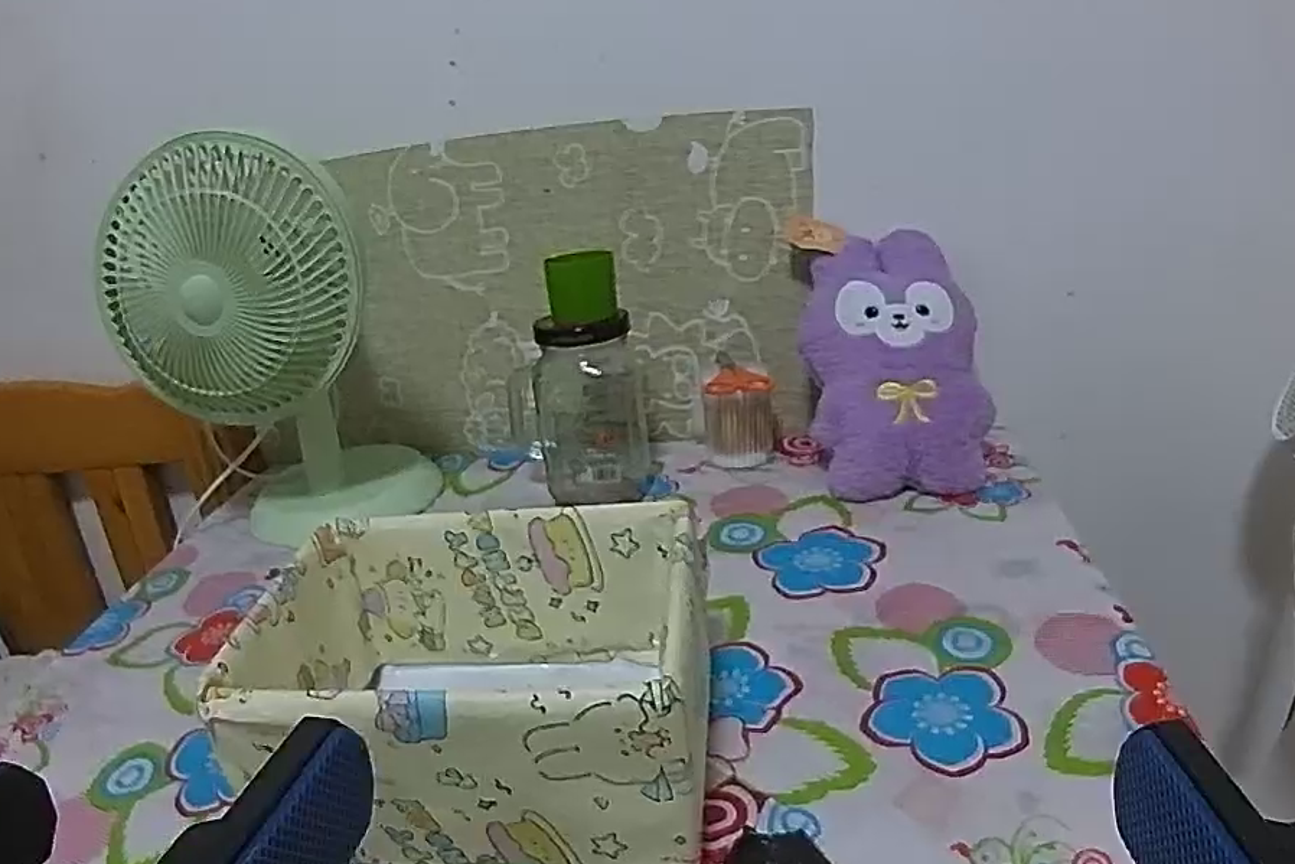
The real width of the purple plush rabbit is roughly 0.12 metres.
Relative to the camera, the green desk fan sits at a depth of 0.50 metres.
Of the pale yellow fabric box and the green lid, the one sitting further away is the green lid.
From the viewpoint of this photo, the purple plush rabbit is 0.65 metres away.
